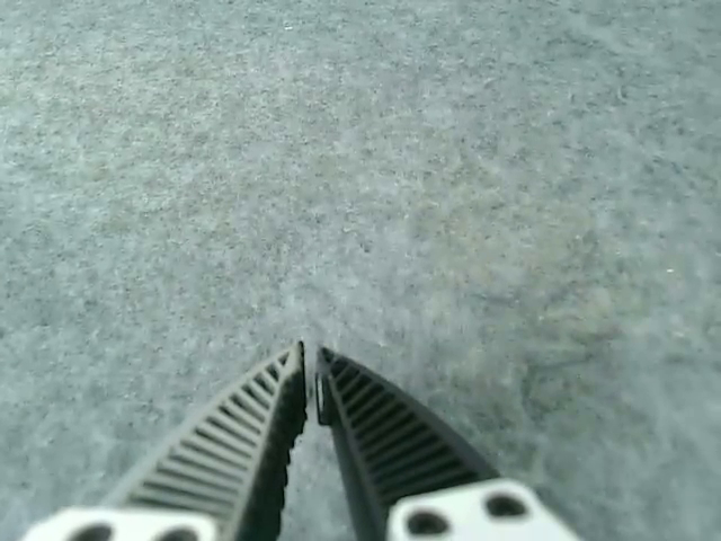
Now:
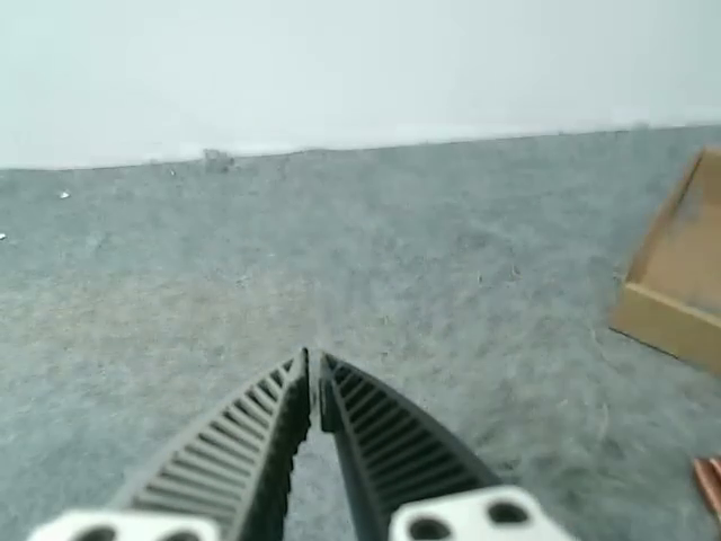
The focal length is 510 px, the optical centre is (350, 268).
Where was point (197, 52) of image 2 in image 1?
out of view
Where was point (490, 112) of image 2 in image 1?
out of view
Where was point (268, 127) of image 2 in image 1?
out of view
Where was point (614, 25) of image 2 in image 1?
out of view
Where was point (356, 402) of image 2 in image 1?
on the gripper
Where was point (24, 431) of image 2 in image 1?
out of view
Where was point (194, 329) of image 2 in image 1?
[171, 109]
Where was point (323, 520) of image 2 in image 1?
hidden
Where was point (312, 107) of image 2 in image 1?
out of view
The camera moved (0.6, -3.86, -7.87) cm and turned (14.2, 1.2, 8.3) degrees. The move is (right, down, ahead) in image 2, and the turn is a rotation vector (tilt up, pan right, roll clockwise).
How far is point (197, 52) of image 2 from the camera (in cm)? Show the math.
Match in image 1: out of view, so can't triangulate
Depth by eye: about 45.7 cm
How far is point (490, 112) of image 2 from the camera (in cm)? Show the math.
Match in image 1: out of view, so can't triangulate
Depth by eye: about 50.7 cm
